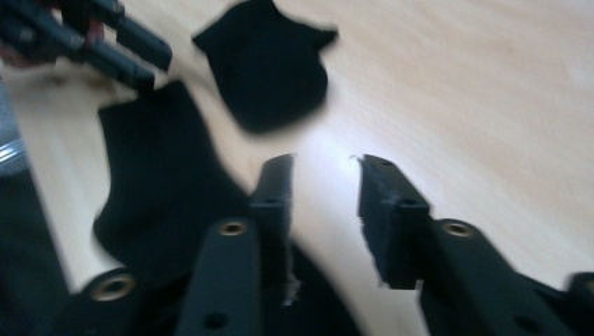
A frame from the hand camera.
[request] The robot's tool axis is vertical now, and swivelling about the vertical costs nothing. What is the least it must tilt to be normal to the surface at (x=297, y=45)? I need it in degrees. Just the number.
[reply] 3
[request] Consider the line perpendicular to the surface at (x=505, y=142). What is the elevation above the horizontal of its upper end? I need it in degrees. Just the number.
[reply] 90
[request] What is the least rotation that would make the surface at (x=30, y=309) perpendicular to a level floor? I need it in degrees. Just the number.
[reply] 85
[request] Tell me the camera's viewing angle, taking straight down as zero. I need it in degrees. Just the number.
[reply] 33
